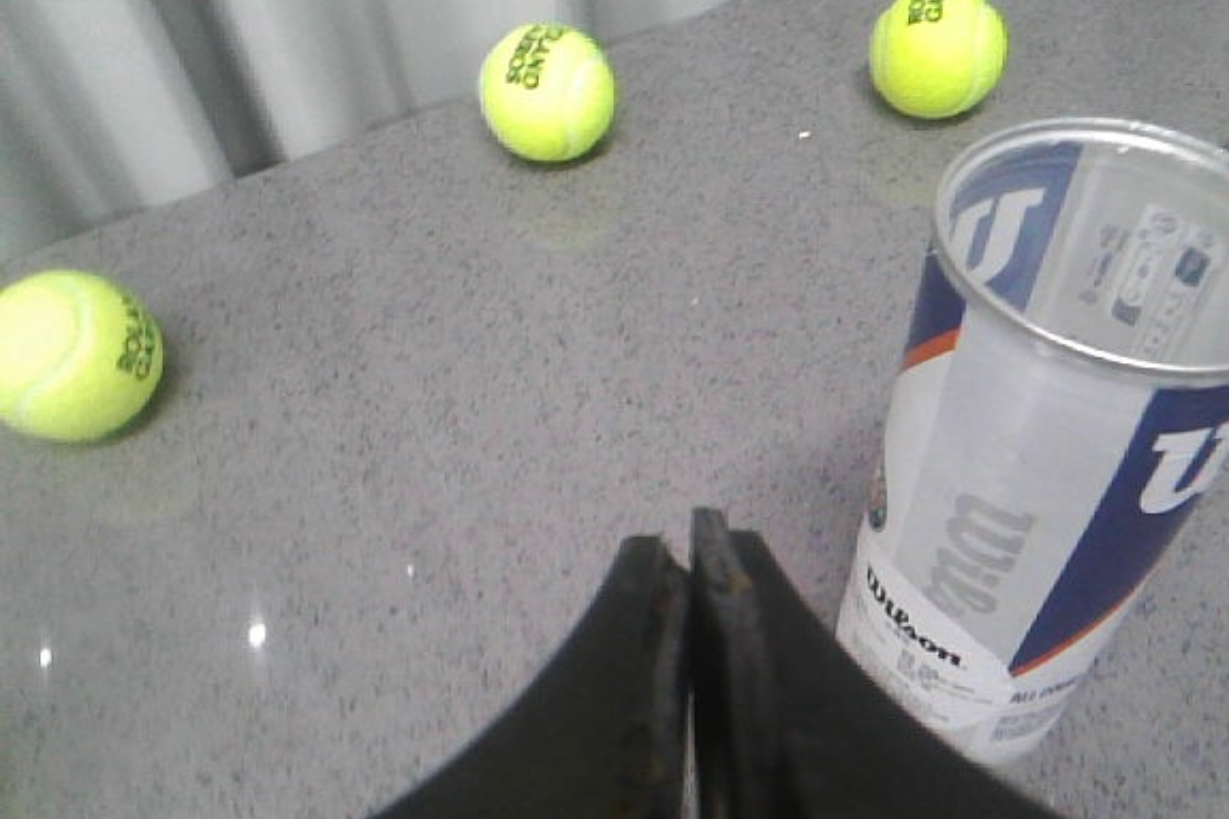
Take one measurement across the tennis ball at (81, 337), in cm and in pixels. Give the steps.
Physical span ≈ 6.6 cm
Edge pixels: (81, 272), (81, 439)
Span in pixels = 439 − 272 = 167 px
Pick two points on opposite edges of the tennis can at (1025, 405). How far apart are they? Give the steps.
Physical span ≈ 7.0 cm
Edge pixels: (911, 328), (1188, 514)
Span in pixels = √((1188 − 911)² + (514 − 328)²) = 334 px
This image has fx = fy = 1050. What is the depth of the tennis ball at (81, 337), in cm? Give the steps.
Depth = focal length × physical span ÷ span in pixels = 1050 × 6.6 ÷ 167 = 41.5 cm
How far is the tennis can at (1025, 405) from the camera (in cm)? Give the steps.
Depth = focal length × physical span ÷ span in pixels = 1050 × 7.0 ÷ 334 = 22.0 cm
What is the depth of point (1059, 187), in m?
0.23
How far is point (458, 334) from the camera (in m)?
0.47
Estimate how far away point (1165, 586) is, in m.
0.38
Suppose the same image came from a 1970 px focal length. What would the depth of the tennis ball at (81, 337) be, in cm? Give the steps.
Depth = focal length × physical span ÷ span in pixels = 1970 × 6.6 ÷ 167 = 77.9 cm
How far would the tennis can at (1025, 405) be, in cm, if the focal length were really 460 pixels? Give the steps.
Depth = focal length × physical span ÷ span in pixels = 460 × 7.0 ÷ 334 = 9.6 cm
